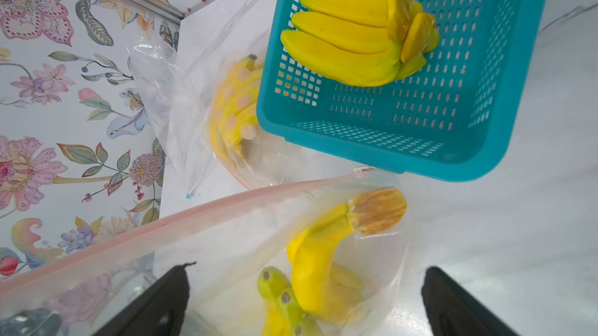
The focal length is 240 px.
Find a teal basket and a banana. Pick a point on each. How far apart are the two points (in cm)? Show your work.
Teal basket: pixel (431, 124), depth ≈ 28.5 cm
Banana: pixel (355, 69), depth ≈ 27.3 cm
Offset across the image ≈ 11.0 cm
Depth offset = 28.5 - 27.3 = 1.2 cm
Straight-line distance = √(offset across the image² + depth offset²) = √(11.0² + 1.2²) = 11.1 cm
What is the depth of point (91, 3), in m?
0.624
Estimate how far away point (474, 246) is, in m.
0.254
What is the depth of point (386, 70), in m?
0.245
